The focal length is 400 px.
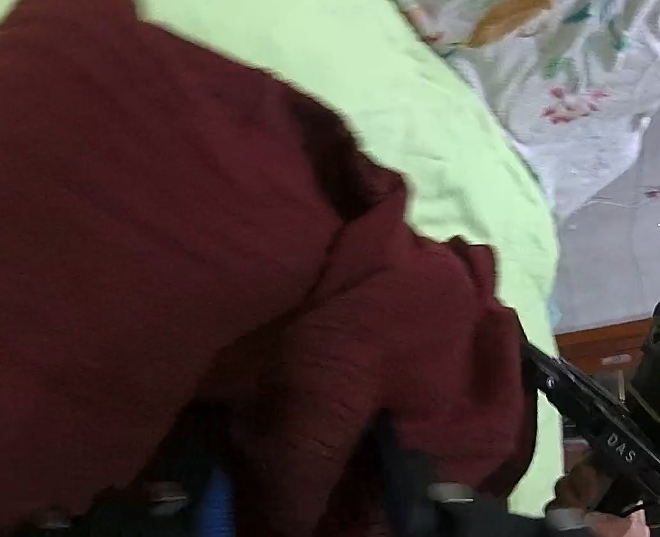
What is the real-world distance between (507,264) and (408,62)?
284mm

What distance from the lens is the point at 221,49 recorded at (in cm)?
16.4

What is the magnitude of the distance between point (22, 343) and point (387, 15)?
0.37 metres

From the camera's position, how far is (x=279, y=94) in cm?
17.0

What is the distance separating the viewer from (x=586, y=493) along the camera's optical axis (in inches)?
7.13

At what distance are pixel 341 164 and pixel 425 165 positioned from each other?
0.16 meters

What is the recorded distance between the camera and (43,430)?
7.3 centimetres

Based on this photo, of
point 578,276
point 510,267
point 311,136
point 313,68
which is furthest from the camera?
point 578,276

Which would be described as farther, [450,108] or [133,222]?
[450,108]

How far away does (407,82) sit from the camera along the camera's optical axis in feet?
1.09

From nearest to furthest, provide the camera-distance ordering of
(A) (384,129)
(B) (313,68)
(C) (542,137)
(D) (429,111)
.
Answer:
(B) (313,68), (A) (384,129), (D) (429,111), (C) (542,137)

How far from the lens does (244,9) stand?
0.17 meters

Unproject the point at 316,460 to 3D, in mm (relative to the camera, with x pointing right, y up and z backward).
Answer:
(-3, -48, -93)

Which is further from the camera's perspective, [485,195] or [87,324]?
[485,195]

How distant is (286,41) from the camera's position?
20.0cm

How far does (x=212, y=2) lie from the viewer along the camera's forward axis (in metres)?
0.16

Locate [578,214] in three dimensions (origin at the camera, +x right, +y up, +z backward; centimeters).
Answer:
(108.3, 26.6, -149.6)

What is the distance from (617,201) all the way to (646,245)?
0.984ft

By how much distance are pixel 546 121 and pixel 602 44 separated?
17.3 cm

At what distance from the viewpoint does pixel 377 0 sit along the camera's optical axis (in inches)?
11.52

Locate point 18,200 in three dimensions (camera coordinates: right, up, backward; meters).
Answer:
(-0.079, 0.021, -0.079)

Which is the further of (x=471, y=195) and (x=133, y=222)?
(x=471, y=195)

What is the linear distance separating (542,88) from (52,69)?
57.9cm
